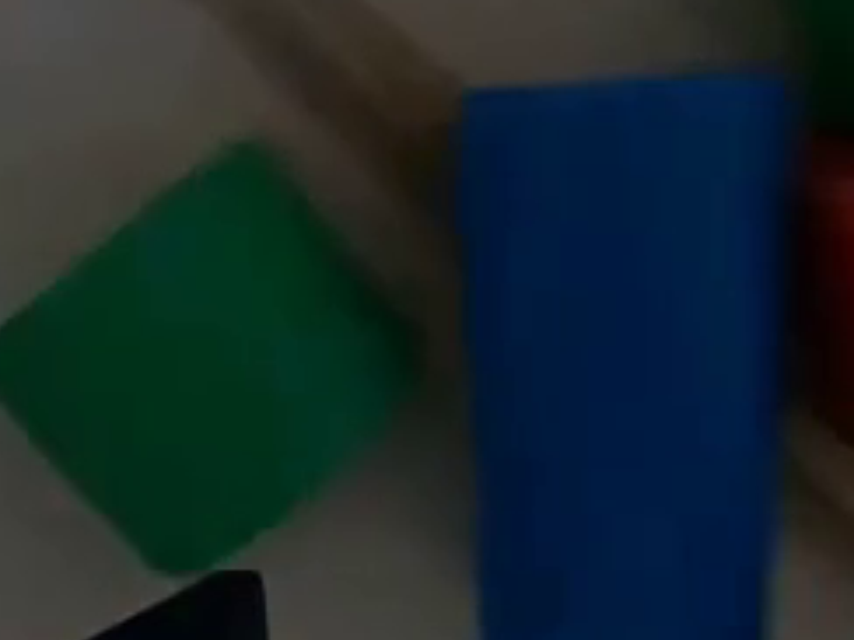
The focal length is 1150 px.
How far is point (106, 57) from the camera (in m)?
0.12
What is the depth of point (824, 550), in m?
0.14
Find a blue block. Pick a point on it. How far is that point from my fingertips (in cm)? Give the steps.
Where the fingertips would meet: at (596, 616), depth ≈ 10.9 cm
Blue block: at (621, 190), depth ≈ 9.8 cm
Forward = object depth - fingertip depth = 9.8 - 10.9 = -1.1 cm
Right of the fingertips ≈ 0.1 cm
Down from the fingertips ≈ -3.8 cm
Straight-line distance = √(forward² + right² + down²) = √((-1.1)² + 0.1² + (-3.8)²) = 4.0 cm
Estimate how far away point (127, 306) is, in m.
0.11
